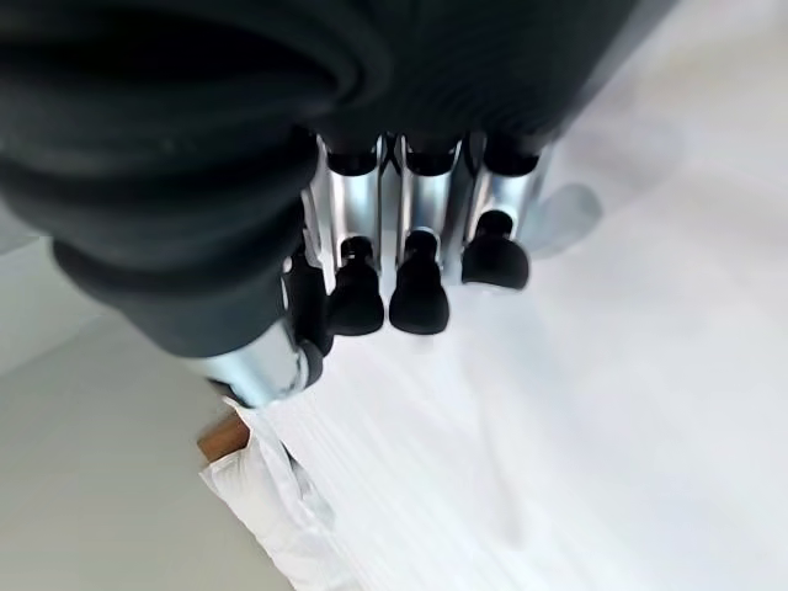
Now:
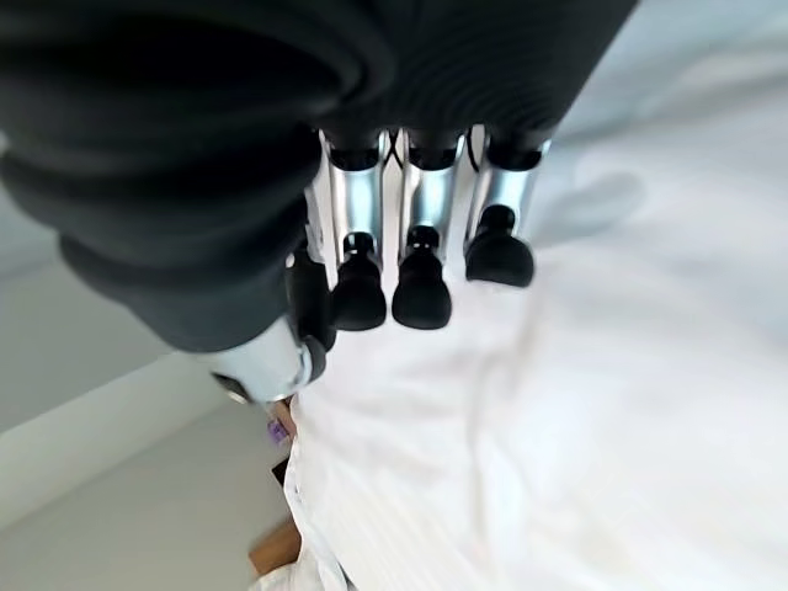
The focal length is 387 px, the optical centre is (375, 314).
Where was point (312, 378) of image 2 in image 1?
on the gripper
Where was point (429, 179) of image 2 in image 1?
moved
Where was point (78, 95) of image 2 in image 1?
on the gripper
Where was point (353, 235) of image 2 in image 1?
moved
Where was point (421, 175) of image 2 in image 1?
moved
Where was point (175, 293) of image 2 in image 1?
on the gripper
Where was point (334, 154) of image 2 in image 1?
on the gripper
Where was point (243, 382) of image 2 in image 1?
on the gripper
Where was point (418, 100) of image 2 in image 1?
on the gripper
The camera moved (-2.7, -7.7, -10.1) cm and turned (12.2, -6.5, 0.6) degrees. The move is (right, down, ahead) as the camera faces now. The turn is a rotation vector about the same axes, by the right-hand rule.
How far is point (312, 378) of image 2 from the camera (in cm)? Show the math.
In image 1: it moves with the camera, so can't triangulate
Estimated depth ≈ 11.1 cm
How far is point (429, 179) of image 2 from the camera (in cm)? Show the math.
In image 1: it moved, so can't triangulate
Estimated depth ≈ 11.6 cm
